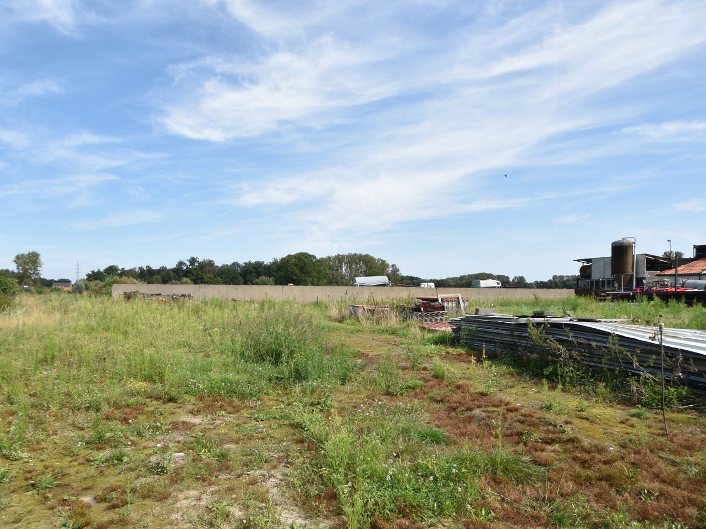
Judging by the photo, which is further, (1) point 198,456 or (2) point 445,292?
(2) point 445,292

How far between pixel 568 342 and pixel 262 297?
62.5 feet

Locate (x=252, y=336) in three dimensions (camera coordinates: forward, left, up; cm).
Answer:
(929, 203, -145)

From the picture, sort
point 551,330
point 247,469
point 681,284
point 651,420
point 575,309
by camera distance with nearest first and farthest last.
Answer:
point 247,469 → point 651,420 → point 551,330 → point 575,309 → point 681,284

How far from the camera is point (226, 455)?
14.7 feet

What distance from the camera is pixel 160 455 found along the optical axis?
4486mm

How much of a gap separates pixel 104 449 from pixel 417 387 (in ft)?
14.5

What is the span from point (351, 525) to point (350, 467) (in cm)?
105

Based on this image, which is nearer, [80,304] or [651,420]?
[651,420]

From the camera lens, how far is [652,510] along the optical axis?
11.2ft

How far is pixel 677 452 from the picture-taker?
14.7 ft

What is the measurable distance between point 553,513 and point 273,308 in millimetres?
11572

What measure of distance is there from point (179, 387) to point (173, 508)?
3686mm

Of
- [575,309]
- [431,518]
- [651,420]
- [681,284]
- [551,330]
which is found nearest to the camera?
[431,518]

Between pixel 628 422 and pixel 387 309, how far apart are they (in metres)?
12.3

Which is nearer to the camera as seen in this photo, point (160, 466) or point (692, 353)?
point (160, 466)

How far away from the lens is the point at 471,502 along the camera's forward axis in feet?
11.7

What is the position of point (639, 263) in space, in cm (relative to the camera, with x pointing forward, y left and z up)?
(3241, -1878, -3)

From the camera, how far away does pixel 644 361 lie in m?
6.91

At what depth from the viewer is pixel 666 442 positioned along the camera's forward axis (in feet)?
15.5

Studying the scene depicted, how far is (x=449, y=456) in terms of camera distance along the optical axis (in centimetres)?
427

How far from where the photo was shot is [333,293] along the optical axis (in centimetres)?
3275

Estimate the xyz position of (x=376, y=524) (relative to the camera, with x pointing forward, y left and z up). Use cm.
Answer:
(326, -16, -181)
